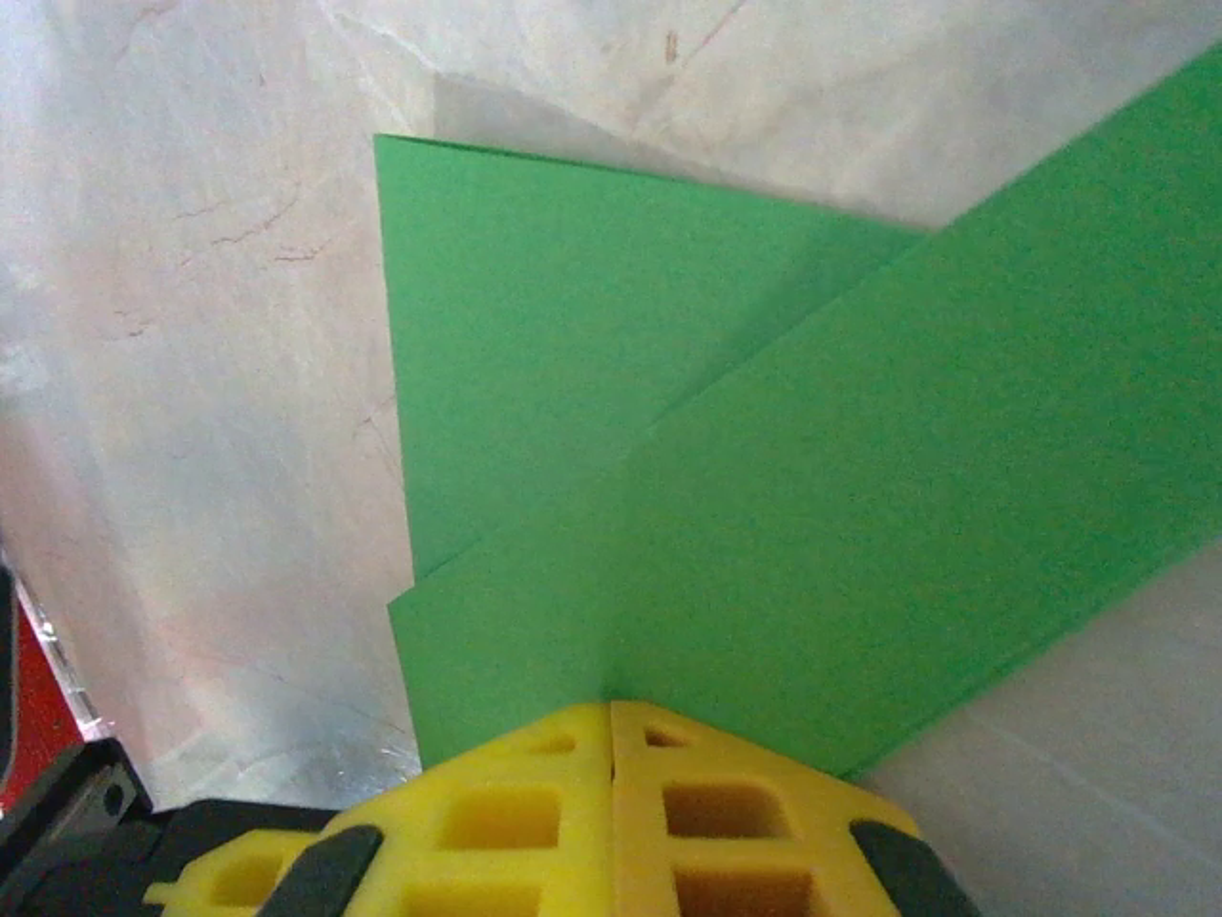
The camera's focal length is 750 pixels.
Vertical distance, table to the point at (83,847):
4.5 cm
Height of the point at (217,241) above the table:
0.0 cm
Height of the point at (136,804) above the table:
3.1 cm
